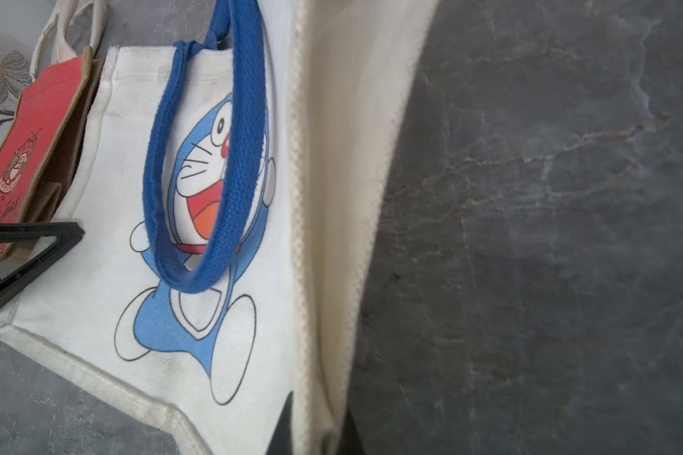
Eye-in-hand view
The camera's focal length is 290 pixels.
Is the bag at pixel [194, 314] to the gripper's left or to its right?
left
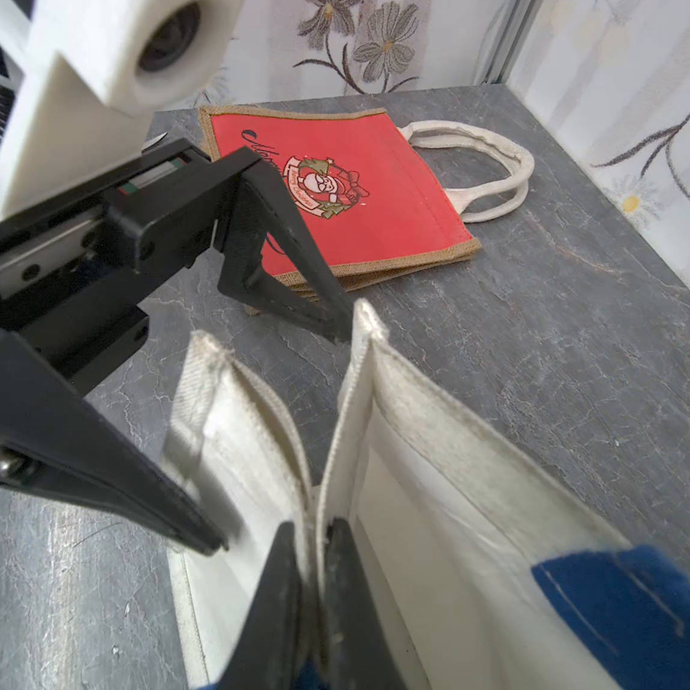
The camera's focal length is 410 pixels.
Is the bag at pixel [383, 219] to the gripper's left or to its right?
right
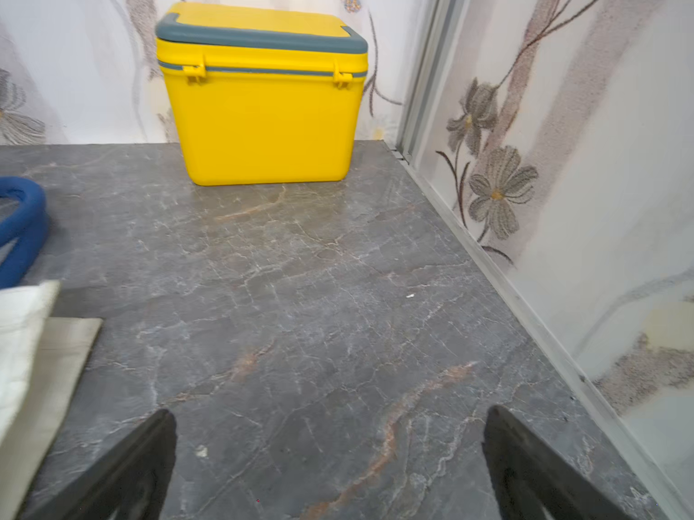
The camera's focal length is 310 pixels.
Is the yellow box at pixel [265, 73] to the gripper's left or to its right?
left
